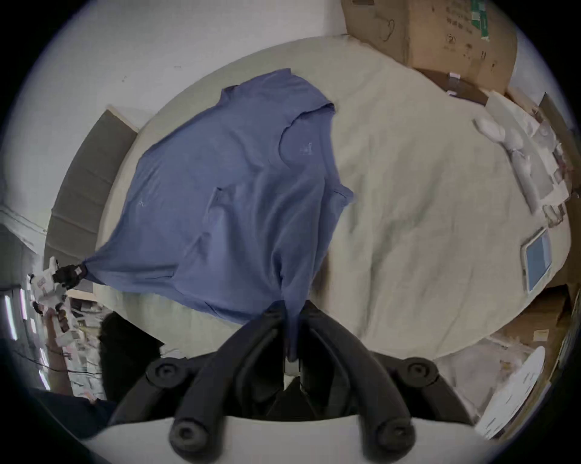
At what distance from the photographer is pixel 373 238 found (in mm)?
175

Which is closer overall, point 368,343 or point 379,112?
point 368,343

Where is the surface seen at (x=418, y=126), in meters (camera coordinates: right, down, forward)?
(0.211, -0.174, 0.195)

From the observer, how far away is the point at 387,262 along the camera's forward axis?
6.48 inches

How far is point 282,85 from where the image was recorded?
0.972 feet

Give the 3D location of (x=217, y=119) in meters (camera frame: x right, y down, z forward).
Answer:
(-0.170, -0.265, 0.323)

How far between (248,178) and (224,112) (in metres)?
0.24

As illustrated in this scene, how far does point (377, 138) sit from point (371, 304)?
225 mm

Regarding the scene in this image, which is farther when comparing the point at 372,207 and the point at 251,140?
the point at 251,140

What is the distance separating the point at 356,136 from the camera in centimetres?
21.8

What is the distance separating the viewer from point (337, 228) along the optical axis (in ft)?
0.62

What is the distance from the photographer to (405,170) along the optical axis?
185mm

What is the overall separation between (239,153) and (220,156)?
4.4 cm

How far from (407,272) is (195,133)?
499 mm

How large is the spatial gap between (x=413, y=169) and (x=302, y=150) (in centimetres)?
15.6

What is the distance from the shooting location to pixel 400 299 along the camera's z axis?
0.491 feet

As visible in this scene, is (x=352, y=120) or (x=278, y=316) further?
(x=352, y=120)

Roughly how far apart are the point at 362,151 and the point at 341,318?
214mm

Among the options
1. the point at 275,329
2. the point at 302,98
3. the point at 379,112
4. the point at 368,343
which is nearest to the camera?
the point at 275,329

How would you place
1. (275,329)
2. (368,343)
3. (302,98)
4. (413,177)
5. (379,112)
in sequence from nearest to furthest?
(275,329) → (368,343) → (413,177) → (379,112) → (302,98)

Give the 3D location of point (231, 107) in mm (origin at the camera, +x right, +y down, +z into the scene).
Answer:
(-140, -298, 323)

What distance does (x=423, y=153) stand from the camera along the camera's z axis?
0.18 m

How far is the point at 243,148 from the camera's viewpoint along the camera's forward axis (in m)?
0.26
